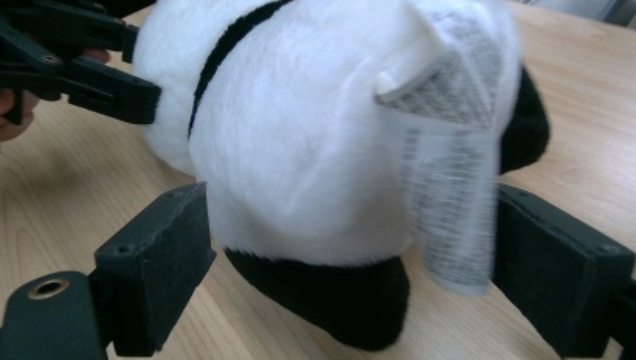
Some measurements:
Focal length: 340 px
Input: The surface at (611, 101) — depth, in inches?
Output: Maybe 9.7 inches.
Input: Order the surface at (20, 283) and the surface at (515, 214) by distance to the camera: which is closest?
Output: The surface at (515, 214) is in front.
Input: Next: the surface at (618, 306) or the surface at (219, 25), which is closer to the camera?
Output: I'd say the surface at (618, 306).
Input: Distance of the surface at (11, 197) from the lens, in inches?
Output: It's about 10.1 inches away.
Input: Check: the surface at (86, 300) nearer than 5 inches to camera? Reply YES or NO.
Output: YES
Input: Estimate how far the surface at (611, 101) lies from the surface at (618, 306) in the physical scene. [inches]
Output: Just about 10.0 inches.
